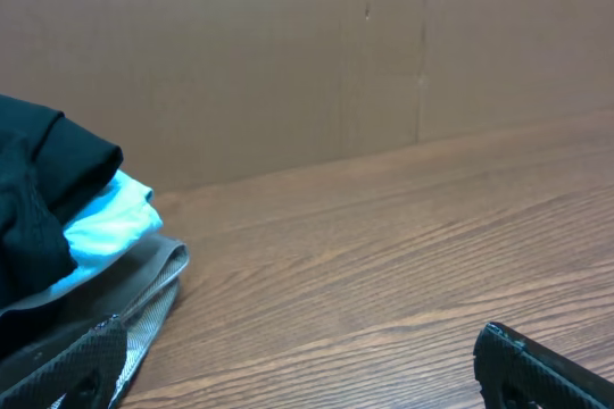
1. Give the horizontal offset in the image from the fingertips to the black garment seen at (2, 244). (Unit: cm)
13.9 cm to the left
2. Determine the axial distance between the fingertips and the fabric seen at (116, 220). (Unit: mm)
161 mm
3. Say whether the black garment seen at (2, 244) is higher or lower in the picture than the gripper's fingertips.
higher
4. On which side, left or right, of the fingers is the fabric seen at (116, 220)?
left
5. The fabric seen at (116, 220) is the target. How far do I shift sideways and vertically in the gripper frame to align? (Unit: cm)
13.4 cm to the left, then 5.4 cm down
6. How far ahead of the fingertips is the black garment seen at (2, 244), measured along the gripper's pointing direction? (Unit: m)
0.073 m
